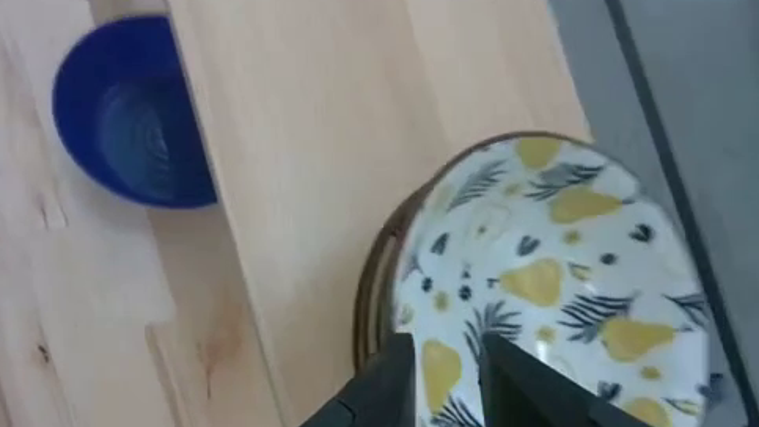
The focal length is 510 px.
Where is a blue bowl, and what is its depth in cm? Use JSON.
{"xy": [124, 123], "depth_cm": 31.5}
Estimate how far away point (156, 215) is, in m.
0.32
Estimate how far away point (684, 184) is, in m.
1.58
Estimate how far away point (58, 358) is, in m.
0.28
